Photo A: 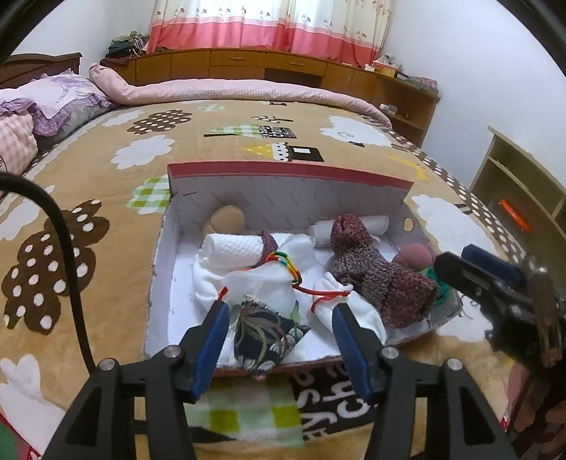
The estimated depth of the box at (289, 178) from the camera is 229mm.
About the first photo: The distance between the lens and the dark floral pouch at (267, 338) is 117mm.
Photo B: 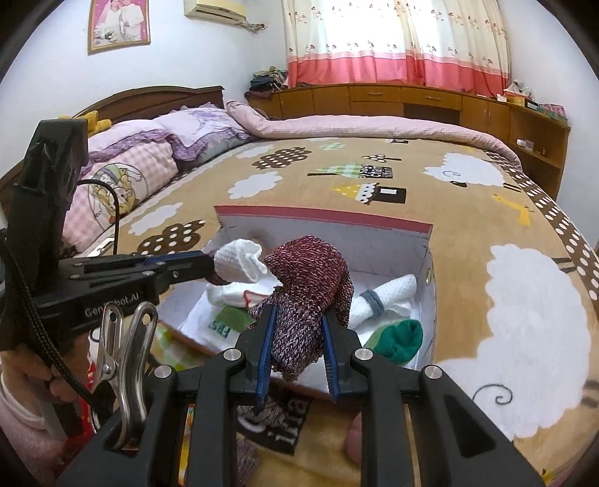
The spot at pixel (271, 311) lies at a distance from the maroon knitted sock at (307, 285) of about 22mm.
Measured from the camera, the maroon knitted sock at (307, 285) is 113mm away.
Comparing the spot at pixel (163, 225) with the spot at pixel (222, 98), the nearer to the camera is the spot at pixel (163, 225).
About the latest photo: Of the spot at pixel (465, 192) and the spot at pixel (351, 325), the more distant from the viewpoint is the spot at pixel (465, 192).
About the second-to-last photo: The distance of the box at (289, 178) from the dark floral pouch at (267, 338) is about 158mm.
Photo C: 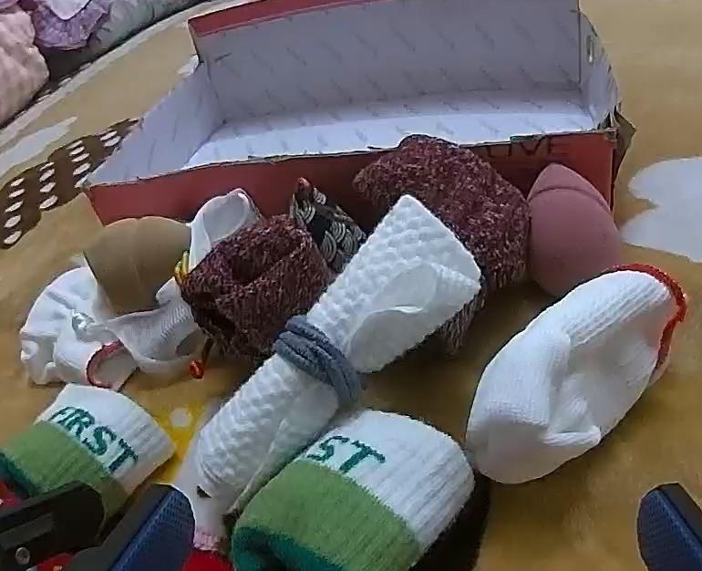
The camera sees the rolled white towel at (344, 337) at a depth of 152mm.
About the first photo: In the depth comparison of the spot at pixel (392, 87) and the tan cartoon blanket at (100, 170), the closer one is the tan cartoon blanket at (100, 170).
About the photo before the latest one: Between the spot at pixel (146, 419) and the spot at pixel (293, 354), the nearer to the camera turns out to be the spot at pixel (146, 419).
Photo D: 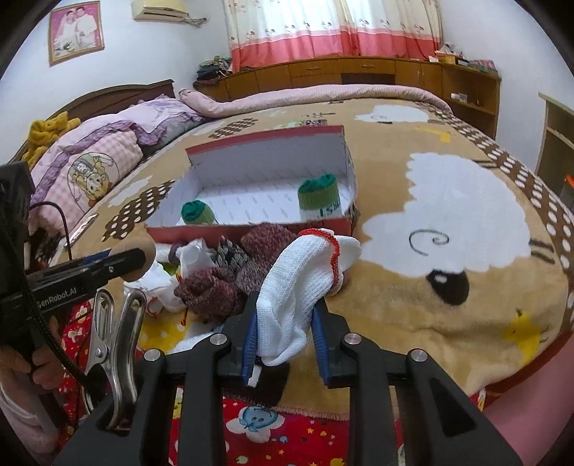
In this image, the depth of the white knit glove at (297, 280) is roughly 104mm.
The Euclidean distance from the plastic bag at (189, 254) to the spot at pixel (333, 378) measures 175mm.
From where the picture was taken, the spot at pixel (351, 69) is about 1701mm away.
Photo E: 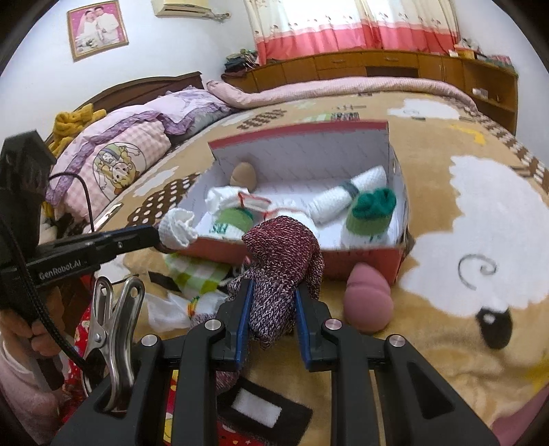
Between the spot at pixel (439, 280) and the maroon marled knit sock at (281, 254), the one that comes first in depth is the maroon marled knit sock at (281, 254).
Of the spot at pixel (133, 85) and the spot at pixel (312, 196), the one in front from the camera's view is the spot at pixel (312, 196).
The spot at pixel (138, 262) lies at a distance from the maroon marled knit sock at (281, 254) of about 298mm.
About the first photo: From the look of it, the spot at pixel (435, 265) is 126mm from the camera.
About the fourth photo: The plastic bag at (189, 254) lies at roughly 196mm from the camera.
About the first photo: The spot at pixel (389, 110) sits 1810mm from the camera.
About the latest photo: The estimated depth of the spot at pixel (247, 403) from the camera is 122mm.
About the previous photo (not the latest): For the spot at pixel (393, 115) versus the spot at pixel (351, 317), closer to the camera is the spot at pixel (351, 317).
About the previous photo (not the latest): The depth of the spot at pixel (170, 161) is 710mm.
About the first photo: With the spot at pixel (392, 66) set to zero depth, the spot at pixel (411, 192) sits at -1311mm.
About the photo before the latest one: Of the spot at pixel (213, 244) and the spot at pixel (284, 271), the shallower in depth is the spot at pixel (284, 271).
